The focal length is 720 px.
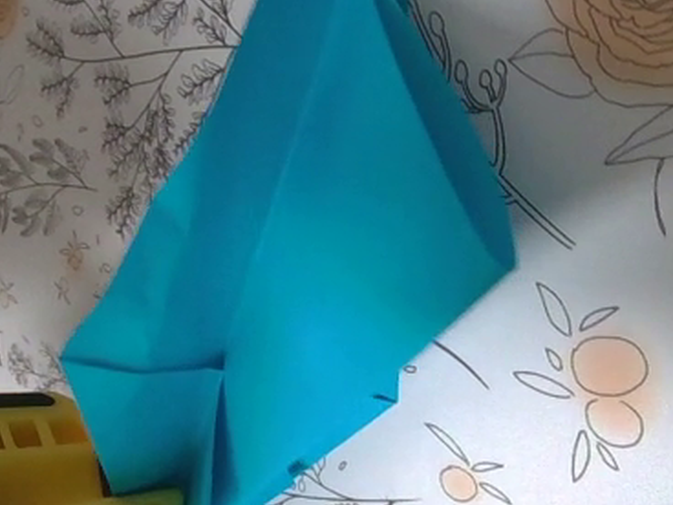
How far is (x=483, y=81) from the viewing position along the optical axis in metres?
0.14

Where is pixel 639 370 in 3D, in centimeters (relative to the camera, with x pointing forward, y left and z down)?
(12.5, -5.1, 2.0)

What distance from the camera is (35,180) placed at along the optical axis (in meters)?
0.25

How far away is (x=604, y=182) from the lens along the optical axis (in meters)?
0.12

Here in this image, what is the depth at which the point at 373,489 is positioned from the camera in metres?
0.17

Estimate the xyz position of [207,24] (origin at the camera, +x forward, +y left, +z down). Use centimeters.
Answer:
(18.0, 3.3, -5.8)

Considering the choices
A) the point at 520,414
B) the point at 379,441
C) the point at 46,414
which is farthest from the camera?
the point at 46,414

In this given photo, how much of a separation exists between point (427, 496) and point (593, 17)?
10.1cm

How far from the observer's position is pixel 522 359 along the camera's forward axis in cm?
13.9

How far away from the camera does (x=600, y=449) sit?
131 mm

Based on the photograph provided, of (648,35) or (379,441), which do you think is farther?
(379,441)

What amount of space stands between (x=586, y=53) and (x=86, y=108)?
15.4cm

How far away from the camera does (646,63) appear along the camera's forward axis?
0.12 metres

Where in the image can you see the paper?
[293, 242]

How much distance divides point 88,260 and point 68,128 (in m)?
0.04

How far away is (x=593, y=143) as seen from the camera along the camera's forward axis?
0.410 feet

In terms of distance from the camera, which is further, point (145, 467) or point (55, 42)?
point (55, 42)
